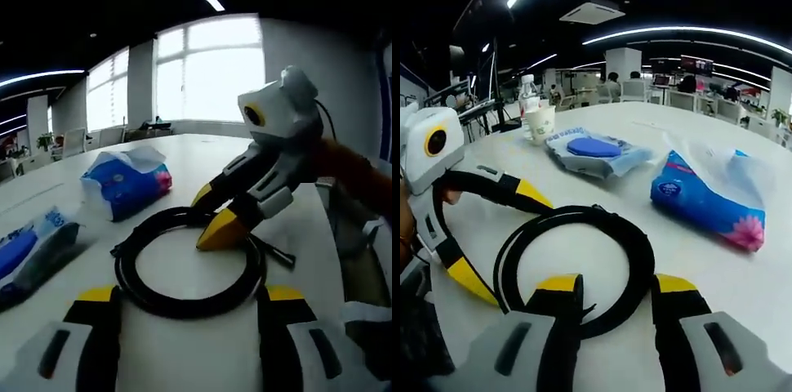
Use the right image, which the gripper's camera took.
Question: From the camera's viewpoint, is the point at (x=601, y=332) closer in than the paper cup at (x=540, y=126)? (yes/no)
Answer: yes

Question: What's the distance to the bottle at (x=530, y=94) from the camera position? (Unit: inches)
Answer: about 14.1 inches

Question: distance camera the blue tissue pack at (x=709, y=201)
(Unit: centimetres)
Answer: about 13.8 centimetres

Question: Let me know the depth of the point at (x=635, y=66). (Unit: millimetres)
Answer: about 3990 millimetres

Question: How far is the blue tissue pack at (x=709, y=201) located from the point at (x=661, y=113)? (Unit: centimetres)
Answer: about 69.7 centimetres

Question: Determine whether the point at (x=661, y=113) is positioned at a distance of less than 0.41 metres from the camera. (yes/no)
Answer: no

